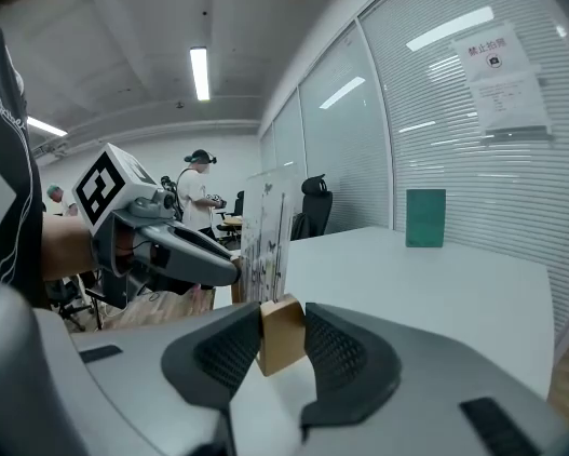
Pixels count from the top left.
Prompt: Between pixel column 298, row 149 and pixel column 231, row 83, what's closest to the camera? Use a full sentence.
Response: Between pixel column 298, row 149 and pixel column 231, row 83, the one more in the foreground is pixel column 298, row 149.

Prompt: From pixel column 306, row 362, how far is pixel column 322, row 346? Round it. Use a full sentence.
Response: The segment joining pixel column 306, row 362 and pixel column 322, row 346 has a length of 0.2 m.

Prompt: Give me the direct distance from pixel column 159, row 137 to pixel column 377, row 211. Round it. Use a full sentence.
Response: Taking depth into account, pixel column 159, row 137 and pixel column 377, row 211 are 4.6 m apart.

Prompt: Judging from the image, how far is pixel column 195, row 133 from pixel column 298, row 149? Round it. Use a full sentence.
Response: The distance from pixel column 195, row 133 to pixel column 298, row 149 is 2.9 m.

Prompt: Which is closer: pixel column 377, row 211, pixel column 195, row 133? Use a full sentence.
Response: Comparing how far pixel column 377, row 211 and pixel column 195, row 133 are from the camera, the nearer is pixel column 377, row 211.

